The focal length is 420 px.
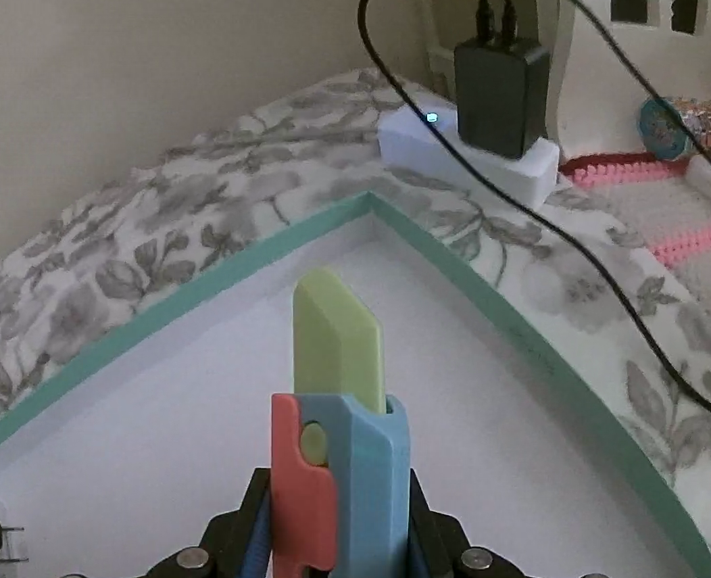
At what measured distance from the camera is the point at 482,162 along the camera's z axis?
228 millimetres

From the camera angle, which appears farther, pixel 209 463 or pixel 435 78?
pixel 435 78

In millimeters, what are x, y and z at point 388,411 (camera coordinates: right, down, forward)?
(8, 28, 91)

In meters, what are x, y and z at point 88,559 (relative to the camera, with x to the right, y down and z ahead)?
(-0.122, 0.116, 0.129)

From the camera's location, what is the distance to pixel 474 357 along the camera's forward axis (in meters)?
0.169

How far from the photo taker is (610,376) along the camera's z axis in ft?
0.506

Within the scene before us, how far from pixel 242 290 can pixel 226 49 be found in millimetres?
340

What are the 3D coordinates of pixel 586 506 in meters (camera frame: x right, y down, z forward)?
(0.086, 0.073, 0.119)

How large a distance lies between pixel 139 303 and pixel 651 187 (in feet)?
1.225

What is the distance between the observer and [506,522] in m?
0.122

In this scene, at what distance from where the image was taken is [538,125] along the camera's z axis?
0.216 m

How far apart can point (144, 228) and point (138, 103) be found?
7.82 inches

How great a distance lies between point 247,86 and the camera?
0.428 m

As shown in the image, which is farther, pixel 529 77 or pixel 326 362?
pixel 529 77

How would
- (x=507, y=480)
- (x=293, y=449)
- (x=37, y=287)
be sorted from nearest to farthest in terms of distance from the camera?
(x=293, y=449), (x=507, y=480), (x=37, y=287)

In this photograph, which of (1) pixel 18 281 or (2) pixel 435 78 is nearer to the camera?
(1) pixel 18 281

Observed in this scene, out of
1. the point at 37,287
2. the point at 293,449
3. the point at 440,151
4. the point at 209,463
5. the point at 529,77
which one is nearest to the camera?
the point at 293,449

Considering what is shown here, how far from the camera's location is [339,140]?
0.319 m

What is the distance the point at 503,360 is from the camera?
0.164 meters

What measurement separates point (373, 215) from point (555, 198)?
0.390 feet

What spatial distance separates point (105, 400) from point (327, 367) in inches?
6.38

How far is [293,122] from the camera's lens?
1.194 ft

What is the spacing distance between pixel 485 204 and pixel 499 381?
12.1 cm
